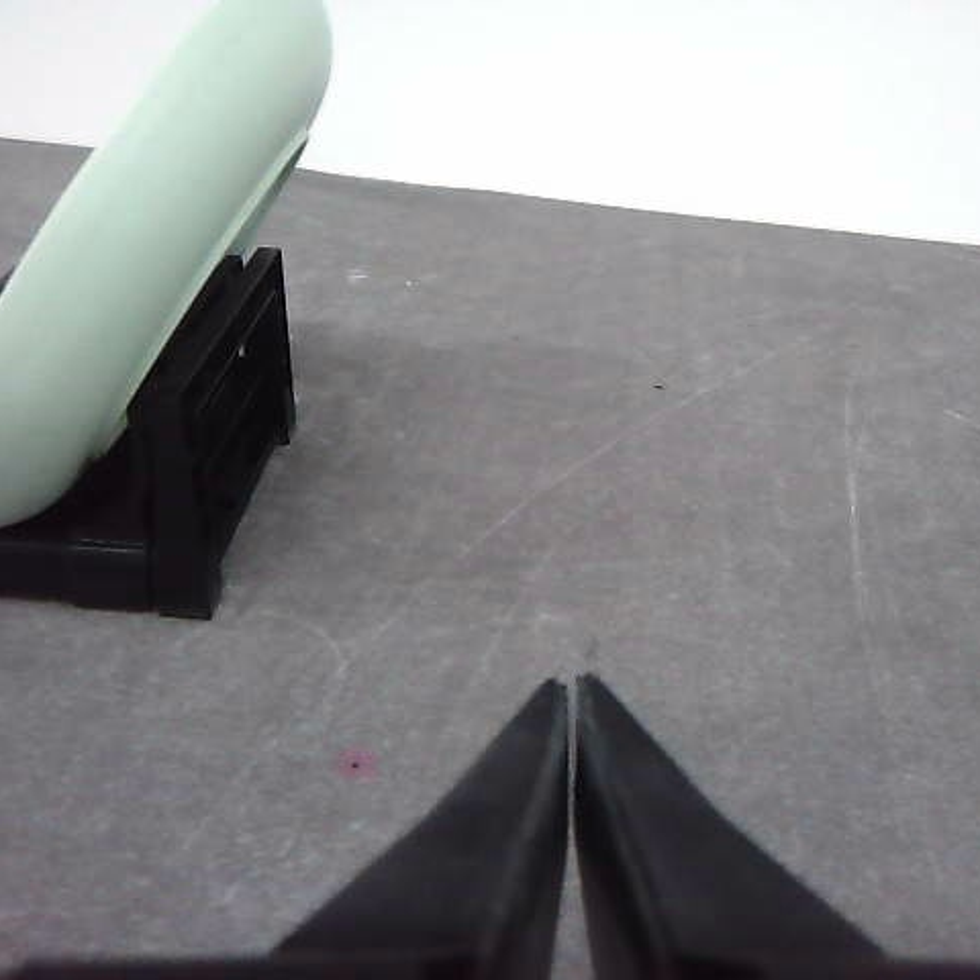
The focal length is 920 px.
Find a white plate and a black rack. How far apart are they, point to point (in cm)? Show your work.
White plate: at (176, 192), depth ≈ 20.9 cm
Black rack: at (139, 531), depth ≈ 28.0 cm
Offset across the image ≈ 9.0 cm
Depth offset = 28.0 - 20.9 = 7.1 cm
Total distance = √(offset across the image² + depth offset²) = √(9.0² + 7.1²) = 11.5 cm
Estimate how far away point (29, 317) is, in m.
0.200
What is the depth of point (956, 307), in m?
0.592
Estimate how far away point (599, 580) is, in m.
0.325
